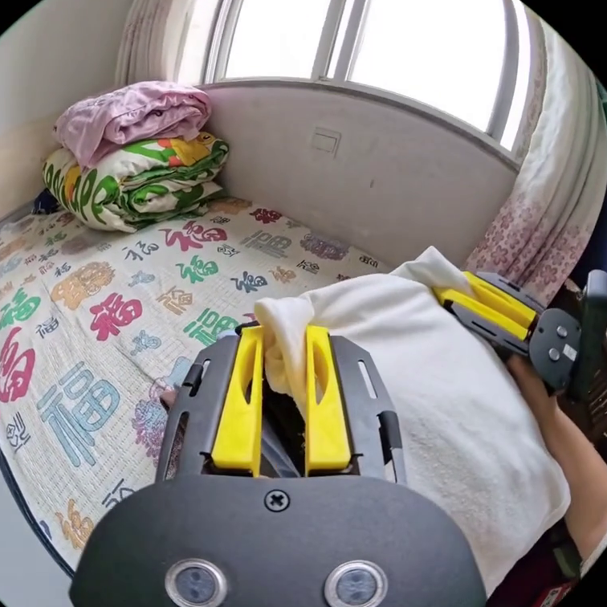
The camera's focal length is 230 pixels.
**Could you estimate how far the spot at (238, 275) is from the camera?
Options: 17.6 inches | 29.6 inches | 6.3 inches | 10.5 inches**
29.6 inches

**How far does the camera sit from the spot at (243, 151)?
Options: 40.4 inches | 22.1 inches | 12.1 inches**
40.4 inches

**From the camera, how far is the spot at (154, 329)?
Options: 20.0 inches | 37.3 inches | 69.7 inches**
20.0 inches

**Estimate the distance between the camera and the spot at (164, 145).
Options: 20.6 inches | 9.4 inches | 13.9 inches | 30.5 inches**
30.5 inches

**Please verify whether the lens is less than 10 inches from the spot at (136, 294).
Options: Yes | No**
No

**Guess how far the spot at (270, 273) is from the lens.
Options: 31.7 inches | 17.0 inches**
31.7 inches

**Tell me the distance from the viewpoint to the spot at (316, 235).
Options: 26.3 inches | 43.4 inches | 15.9 inches | 9.6 inches**
43.4 inches

